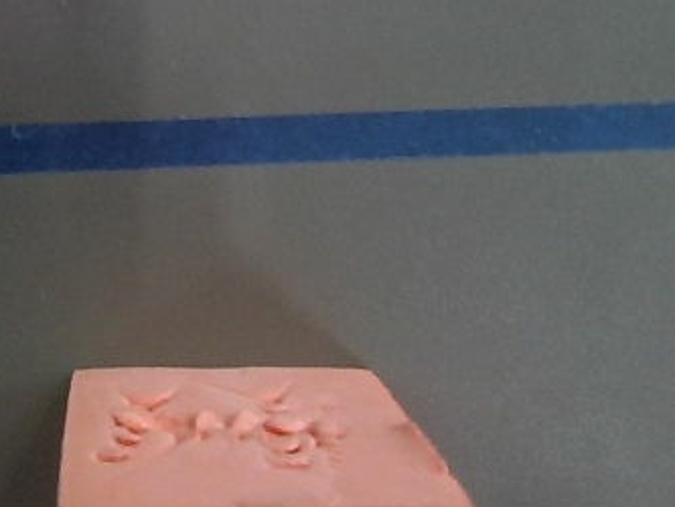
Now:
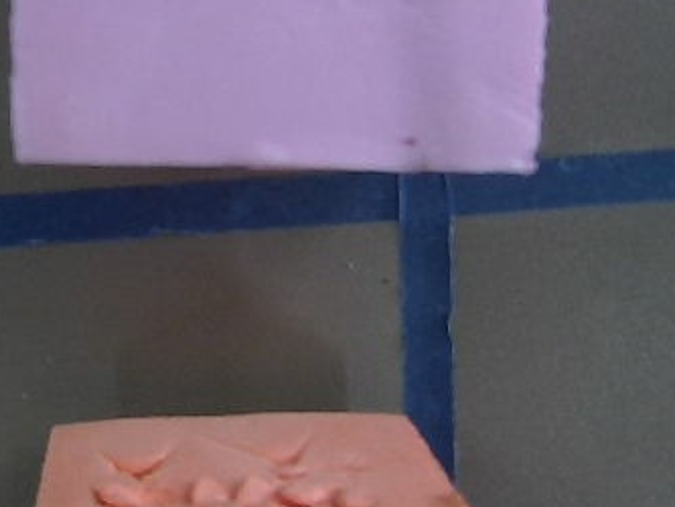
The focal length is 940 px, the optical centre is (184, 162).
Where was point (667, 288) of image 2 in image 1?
[122, 253]
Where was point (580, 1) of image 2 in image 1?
out of view
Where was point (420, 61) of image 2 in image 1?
out of view
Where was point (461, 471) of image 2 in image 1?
out of view
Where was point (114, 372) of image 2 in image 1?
out of view
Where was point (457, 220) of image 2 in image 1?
out of view
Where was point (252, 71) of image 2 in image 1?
out of view
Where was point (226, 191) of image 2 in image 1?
out of view
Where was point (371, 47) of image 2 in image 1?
out of view
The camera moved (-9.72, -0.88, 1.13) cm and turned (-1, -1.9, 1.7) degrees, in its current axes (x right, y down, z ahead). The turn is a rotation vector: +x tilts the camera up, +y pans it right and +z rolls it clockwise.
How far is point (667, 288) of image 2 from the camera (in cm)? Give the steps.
In image 1: (122, 253)
Lens distortion: small
Corrected for the turn = (122, 253) rotated by (1, 1.9, -1.7) degrees = (156, 238)
Parallax in x = 156 - 667 = -511 px
Pixels from centre = 156 - 184 = -28 px
Depth = (focal length * move right - pixels from centre * move ahead) / parallax = (940 * (-9.72) - (-28) * 1.13) / (-511) = (-9136.8 - (-31.64)) / (-511) = -9105.16 / (-511) = 17.8 cm
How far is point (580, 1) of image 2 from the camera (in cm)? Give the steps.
In image 1: out of view, so can't triangulate
Depth by eye: about 16.9 cm
